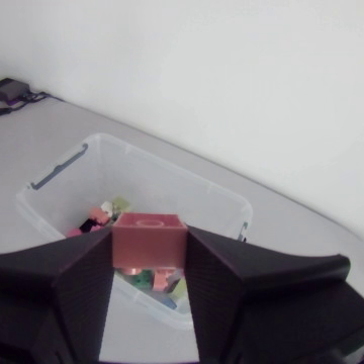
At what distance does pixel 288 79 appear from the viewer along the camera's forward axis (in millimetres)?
422

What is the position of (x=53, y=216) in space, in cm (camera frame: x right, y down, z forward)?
(-20.9, 5.8, 33.3)

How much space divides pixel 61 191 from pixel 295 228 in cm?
52.3

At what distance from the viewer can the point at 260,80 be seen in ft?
1.491

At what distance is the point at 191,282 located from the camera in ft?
0.290

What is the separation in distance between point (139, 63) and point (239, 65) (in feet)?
0.885

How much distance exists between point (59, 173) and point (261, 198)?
47.1 centimetres

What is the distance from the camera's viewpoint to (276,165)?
0.566 meters

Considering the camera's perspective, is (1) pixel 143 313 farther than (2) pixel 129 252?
Yes

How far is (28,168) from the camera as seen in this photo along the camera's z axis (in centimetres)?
50.9

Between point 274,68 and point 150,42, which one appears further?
point 150,42

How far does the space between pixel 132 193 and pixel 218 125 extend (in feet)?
0.986

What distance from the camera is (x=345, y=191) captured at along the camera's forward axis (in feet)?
1.649

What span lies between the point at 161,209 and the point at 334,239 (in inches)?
18.76

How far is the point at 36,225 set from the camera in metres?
0.237

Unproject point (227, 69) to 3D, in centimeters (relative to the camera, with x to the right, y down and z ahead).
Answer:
(10.8, -25.2, 47.1)

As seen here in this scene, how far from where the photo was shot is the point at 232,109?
53.1 cm

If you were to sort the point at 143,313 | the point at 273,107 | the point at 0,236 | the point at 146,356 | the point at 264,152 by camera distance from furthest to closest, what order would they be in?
1. the point at 264,152
2. the point at 273,107
3. the point at 0,236
4. the point at 143,313
5. the point at 146,356

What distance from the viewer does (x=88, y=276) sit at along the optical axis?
0.202 ft

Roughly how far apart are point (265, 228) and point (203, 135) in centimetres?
29.2

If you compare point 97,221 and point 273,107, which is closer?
point 97,221

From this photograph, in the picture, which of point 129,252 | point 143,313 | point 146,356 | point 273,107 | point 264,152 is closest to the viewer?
point 129,252

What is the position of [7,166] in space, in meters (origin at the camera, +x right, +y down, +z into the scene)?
(-0.474, -0.038, 0.497)
